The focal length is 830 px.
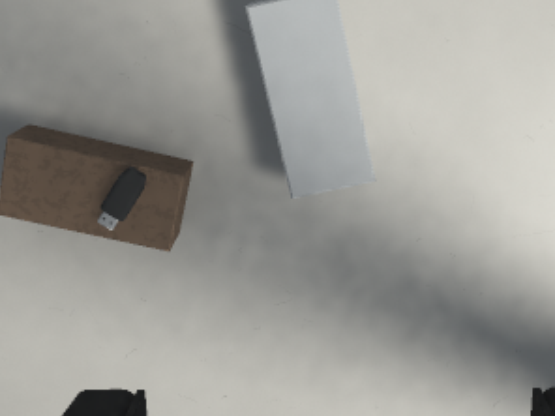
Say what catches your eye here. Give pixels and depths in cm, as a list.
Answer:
- block (312,90): 37.1 cm
- plug (122,197): 38.5 cm
- box (83,180): 39.1 cm

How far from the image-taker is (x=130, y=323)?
44.5 centimetres

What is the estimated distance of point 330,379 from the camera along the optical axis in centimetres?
44.9

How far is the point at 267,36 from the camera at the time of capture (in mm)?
366

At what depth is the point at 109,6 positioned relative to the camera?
39.8 cm

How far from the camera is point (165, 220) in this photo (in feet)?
1.295

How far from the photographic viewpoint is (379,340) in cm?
44.0

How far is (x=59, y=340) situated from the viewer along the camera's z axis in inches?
17.71
